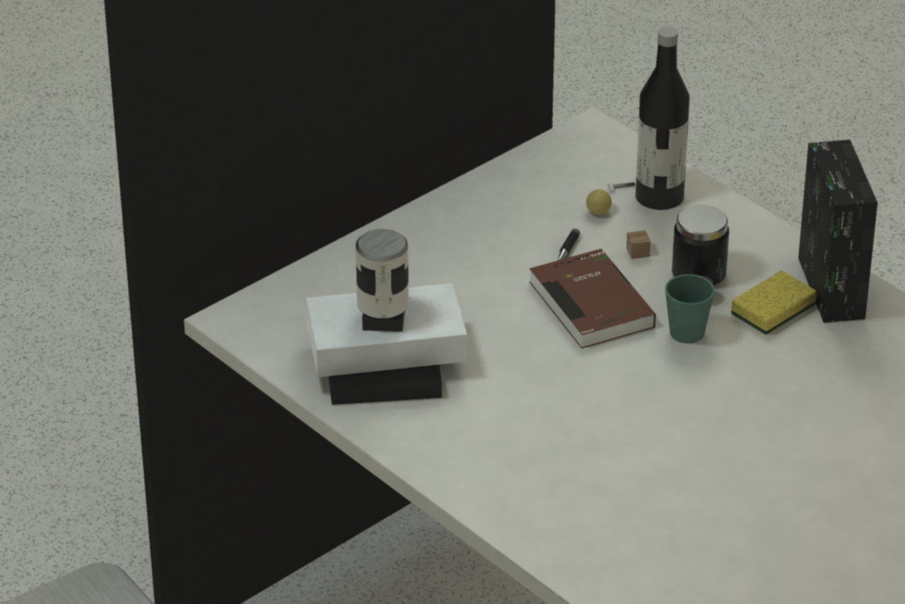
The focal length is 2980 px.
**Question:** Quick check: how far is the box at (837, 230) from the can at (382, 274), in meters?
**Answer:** About 0.66 m.

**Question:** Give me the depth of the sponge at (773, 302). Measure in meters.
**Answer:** About 4.39 m.

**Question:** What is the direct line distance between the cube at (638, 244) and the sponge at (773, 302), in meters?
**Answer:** About 0.24 m.

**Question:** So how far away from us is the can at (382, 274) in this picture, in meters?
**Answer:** About 4.18 m.

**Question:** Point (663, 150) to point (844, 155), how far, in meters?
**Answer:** About 0.31 m.

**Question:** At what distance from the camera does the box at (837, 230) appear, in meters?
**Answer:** About 4.29 m.

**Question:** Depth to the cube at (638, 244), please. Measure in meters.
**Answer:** About 4.50 m.

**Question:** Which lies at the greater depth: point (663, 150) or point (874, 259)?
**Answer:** Point (874, 259).

